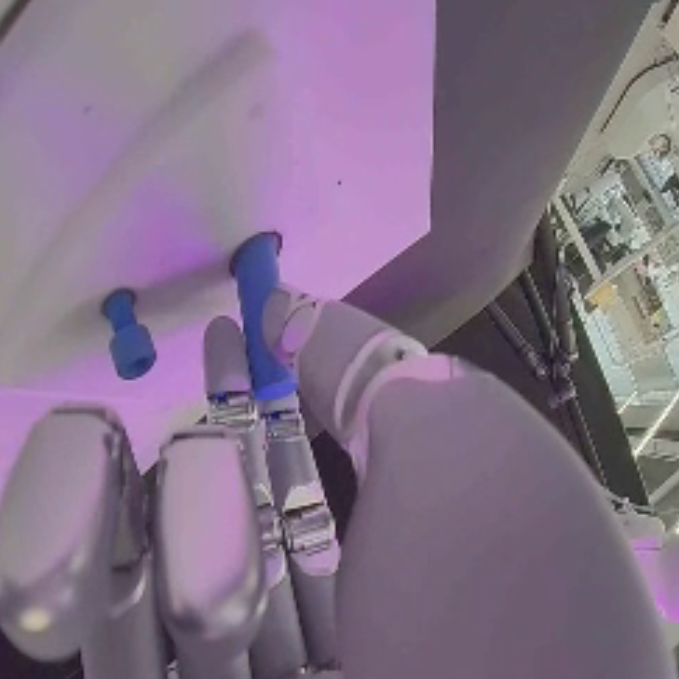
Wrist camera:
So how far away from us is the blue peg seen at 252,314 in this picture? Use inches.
5.2 in
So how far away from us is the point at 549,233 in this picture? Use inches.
22.1 in
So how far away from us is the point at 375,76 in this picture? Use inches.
4.4 in
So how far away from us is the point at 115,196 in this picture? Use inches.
3.4 in
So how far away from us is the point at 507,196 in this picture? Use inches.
10.4 in
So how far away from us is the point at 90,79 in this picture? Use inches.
2.4 in
